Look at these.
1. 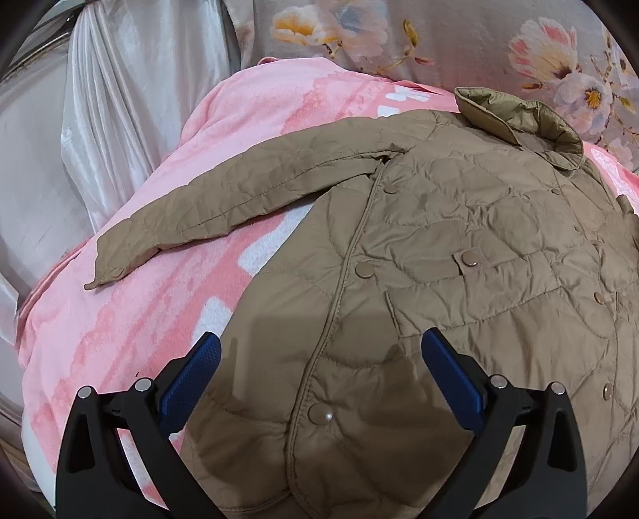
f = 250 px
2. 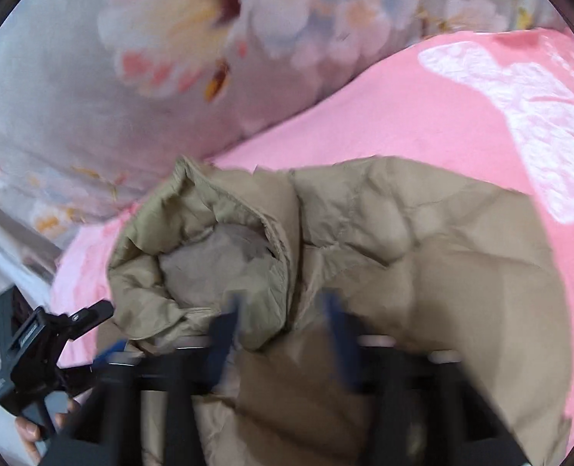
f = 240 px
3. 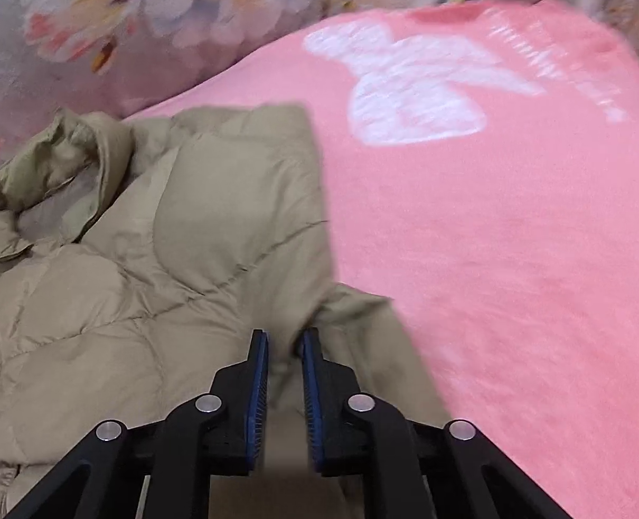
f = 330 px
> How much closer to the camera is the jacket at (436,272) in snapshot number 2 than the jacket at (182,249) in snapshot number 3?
6.0 centimetres
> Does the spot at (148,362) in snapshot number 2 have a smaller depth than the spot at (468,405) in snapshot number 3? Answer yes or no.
Yes
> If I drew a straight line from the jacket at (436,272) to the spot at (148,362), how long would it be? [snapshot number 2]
11.2 centimetres
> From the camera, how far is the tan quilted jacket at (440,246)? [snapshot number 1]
16.2 centimetres
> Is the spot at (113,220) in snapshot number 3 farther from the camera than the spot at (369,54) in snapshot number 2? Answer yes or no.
No
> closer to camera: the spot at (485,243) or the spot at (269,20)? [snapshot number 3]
The spot at (485,243)
